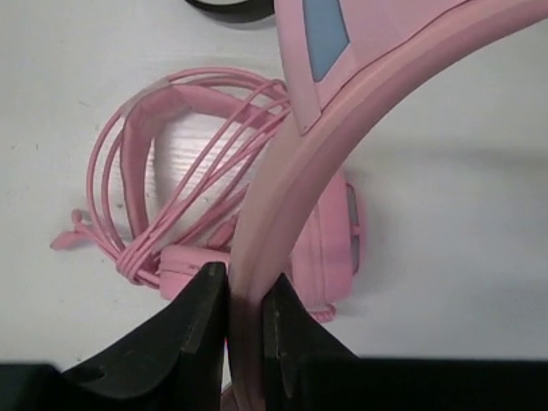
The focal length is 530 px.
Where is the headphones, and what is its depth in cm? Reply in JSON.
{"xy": [327, 254], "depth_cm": 33.0}
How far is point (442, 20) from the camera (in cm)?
10.4
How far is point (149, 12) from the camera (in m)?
0.438
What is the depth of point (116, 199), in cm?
44.3
